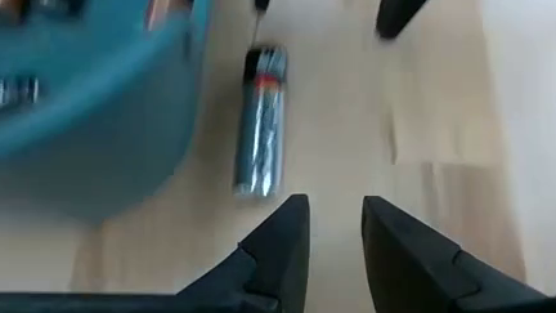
Give me the depth of point (373, 53). Tell me briefly.
Approximately 148 millimetres.
Check which of point (463, 294) and point (547, 130) is farther from the camera. Answer in a sentence.
The farther one is point (547, 130).
Can you tell how far point (77, 18) is from the camera? Answer in a sentence.
The depth is 143 millimetres.
Along the viewing direction, how far away is point (74, 63)? Tell me briefly.
About 138 millimetres from the camera.
Checking: how far is point (291, 170) from my camera right now? Tell me briefly.
About 131 millimetres from the camera.
Does the gap between the lens and point (502, 168) exceed 59 millimetres? Answer yes or no.
yes
Can you estimate how far point (373, 53) is from point (74, 63)? Tell me briefly.
~102 millimetres
Using depth, how far is point (547, 130) from point (77, 18)? Tell me briefly.
roughly 167 millimetres
